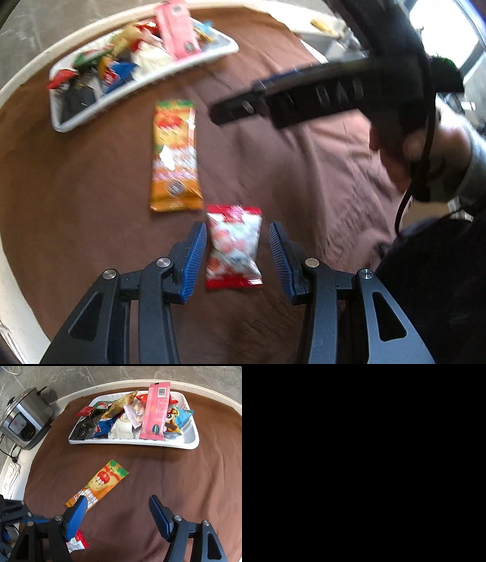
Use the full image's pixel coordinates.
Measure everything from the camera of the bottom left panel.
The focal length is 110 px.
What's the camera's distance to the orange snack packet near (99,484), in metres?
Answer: Approx. 0.178 m
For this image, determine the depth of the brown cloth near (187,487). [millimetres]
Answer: Approx. 142 mm
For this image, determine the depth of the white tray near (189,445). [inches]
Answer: Approx. 5.5 in
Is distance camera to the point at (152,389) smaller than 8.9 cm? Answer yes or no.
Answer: No
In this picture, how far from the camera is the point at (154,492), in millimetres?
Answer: Approx. 154 mm
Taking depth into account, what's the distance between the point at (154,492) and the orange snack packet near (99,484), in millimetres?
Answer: Approx. 92 mm
